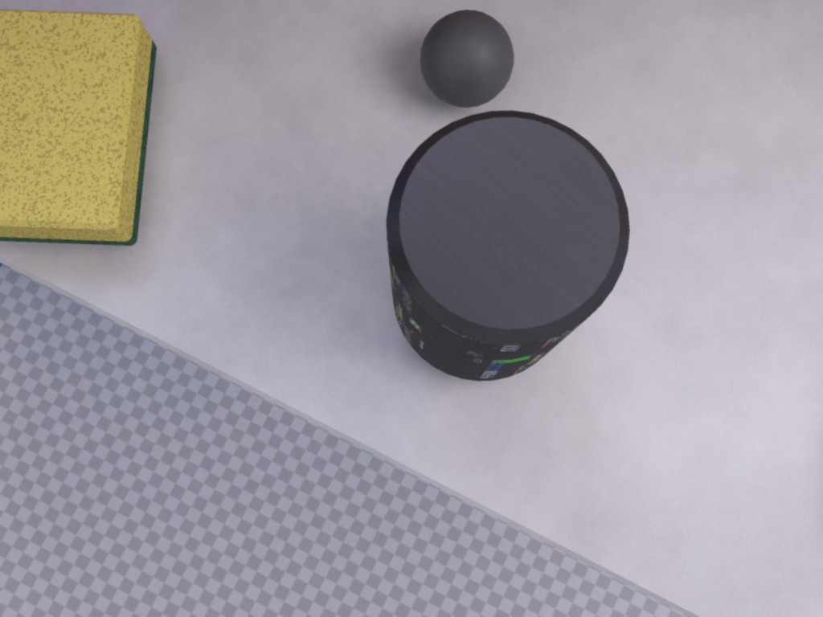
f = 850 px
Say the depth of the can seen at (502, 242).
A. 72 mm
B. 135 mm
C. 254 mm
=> C
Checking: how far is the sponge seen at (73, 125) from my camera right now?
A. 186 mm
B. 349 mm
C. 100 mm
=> B
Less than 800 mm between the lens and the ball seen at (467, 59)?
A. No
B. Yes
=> B
